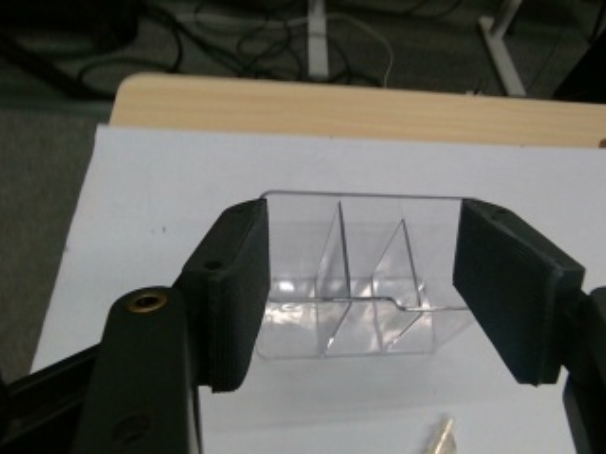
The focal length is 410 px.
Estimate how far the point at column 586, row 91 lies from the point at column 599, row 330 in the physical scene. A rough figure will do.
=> About 1.5 m.
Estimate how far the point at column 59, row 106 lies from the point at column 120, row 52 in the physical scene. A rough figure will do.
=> About 0.3 m.
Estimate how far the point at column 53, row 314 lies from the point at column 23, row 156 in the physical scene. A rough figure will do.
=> About 1.3 m.
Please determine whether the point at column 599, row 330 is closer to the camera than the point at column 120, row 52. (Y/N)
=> Y.
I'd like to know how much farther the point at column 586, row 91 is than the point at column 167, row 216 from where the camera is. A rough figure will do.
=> About 0.9 m further away.
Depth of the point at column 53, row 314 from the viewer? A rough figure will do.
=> Depth: 0.3 m.
